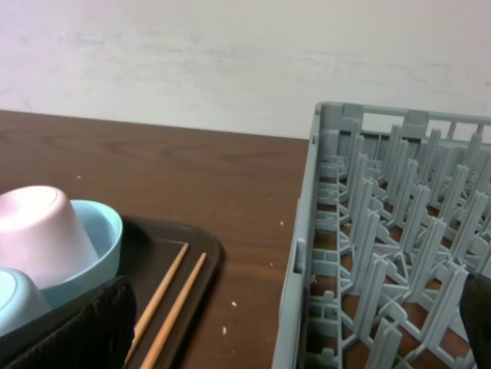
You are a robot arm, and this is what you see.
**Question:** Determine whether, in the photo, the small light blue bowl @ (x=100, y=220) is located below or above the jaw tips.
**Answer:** above

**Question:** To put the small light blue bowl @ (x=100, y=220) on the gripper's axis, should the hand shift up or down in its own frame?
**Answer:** down

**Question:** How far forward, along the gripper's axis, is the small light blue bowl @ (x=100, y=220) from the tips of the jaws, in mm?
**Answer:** 193

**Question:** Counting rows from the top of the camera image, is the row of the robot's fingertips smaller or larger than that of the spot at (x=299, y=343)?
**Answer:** smaller

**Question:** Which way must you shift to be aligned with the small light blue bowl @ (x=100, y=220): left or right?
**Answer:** left

